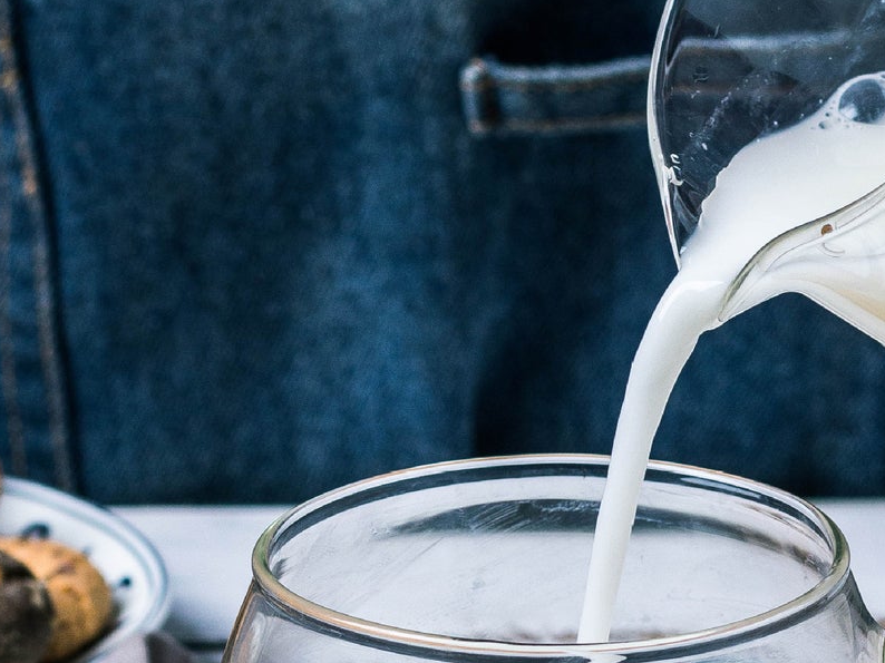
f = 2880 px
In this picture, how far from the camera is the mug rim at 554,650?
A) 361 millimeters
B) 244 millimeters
A)
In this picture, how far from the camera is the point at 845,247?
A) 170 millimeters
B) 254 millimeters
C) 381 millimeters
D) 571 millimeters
C)
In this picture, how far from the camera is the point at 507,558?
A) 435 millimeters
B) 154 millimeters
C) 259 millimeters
A)
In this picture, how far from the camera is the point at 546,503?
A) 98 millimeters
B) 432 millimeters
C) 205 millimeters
B)
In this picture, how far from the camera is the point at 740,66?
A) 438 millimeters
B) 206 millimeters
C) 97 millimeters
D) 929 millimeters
A)
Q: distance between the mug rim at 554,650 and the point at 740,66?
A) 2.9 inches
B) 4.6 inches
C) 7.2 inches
B)
